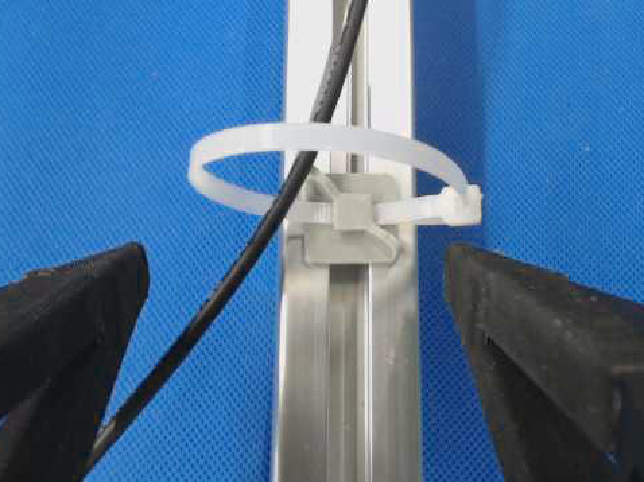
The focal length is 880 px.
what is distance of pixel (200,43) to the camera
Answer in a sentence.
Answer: In this image, the depth of pixel (200,43) is roughly 23.3 cm.
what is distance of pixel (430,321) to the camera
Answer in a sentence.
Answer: In this image, the depth of pixel (430,321) is roughly 20.9 cm.
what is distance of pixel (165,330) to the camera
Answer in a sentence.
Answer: In this image, the depth of pixel (165,330) is roughly 20.7 cm.
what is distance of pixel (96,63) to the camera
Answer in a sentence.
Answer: In this image, the depth of pixel (96,63) is roughly 23.0 cm.
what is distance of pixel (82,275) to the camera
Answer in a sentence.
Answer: In this image, the depth of pixel (82,275) is roughly 13.1 cm.
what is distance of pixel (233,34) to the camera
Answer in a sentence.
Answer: In this image, the depth of pixel (233,34) is roughly 23.4 cm.
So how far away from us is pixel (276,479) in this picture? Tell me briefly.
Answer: The photo places pixel (276,479) at a depth of 17.4 cm.
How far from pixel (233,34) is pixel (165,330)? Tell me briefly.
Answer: Between pixel (165,330) and pixel (233,34), the distance is 8.3 cm.
